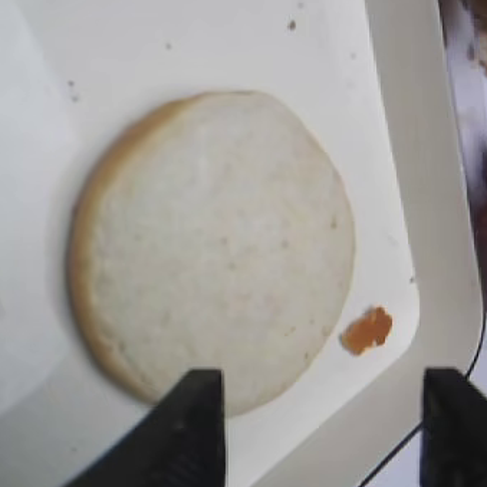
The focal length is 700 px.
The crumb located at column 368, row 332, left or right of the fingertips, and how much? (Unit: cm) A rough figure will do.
Something like 2 cm right.
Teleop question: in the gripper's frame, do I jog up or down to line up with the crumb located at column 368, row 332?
You'd move down.
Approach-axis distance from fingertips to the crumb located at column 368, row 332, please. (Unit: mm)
Around 127 mm to go.
